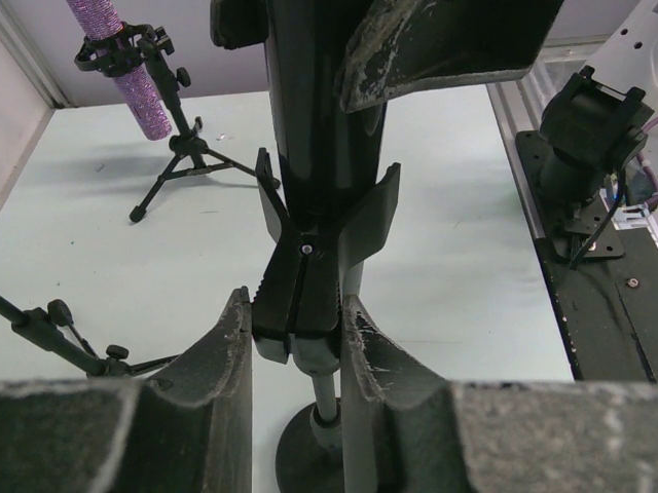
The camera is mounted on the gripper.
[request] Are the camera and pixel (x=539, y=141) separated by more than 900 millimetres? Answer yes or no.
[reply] No.
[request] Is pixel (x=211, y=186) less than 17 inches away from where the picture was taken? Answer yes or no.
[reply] No.
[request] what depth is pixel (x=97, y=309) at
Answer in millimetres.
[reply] It's roughly 500 millimetres from the lens.
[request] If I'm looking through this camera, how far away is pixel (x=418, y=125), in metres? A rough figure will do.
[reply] 0.63 metres.
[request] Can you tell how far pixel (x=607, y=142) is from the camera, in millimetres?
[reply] Roughly 416 millimetres.
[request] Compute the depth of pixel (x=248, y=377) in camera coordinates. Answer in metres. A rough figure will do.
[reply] I'd estimate 0.08 metres.
